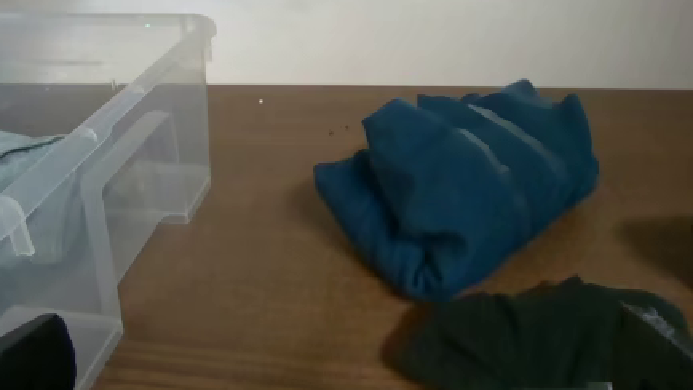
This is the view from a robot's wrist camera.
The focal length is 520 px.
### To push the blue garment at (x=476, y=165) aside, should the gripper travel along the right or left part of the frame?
right

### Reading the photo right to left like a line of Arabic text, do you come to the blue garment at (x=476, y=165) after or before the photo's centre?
before

